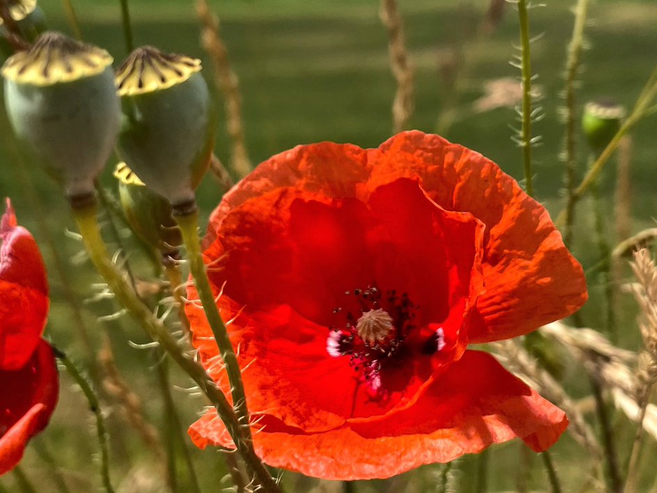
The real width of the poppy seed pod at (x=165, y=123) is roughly 10 millimeters.
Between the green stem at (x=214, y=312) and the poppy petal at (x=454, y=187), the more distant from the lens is the poppy petal.
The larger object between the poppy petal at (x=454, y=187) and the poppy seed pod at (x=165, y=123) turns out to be the poppy petal.
